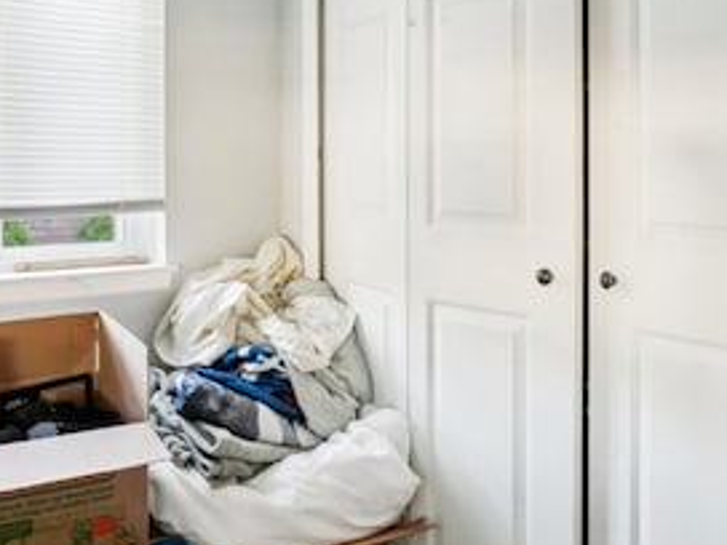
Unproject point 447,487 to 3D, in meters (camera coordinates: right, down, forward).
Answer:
(0.21, 0.55, 2.25)

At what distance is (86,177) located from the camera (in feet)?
7.61

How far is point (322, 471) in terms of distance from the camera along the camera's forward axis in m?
2.08

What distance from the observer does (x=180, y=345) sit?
94.3 inches

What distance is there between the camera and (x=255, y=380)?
2209 millimetres

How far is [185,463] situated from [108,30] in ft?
4.05

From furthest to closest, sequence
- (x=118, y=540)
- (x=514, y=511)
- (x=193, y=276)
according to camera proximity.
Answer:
(x=193, y=276), (x=514, y=511), (x=118, y=540)

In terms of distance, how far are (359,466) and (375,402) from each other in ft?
1.11

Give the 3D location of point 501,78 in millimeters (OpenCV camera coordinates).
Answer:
(337, -482, 2008)

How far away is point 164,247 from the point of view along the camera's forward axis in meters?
2.51

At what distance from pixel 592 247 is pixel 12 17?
5.32ft

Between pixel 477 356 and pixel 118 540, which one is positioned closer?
pixel 118 540

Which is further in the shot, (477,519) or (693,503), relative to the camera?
(477,519)

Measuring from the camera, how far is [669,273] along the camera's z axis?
1.77 metres

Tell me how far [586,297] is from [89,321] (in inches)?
49.2

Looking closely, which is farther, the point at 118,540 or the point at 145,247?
the point at 145,247

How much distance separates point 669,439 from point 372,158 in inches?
42.4

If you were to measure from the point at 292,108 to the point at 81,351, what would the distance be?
1.03m

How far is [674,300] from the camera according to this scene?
5.81 feet

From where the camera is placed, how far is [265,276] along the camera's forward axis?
2.53 m

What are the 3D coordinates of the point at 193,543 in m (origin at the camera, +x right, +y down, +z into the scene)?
(-0.38, 0.60, 1.90)

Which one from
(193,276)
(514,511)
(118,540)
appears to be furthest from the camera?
(193,276)

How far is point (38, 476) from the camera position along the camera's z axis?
161 cm
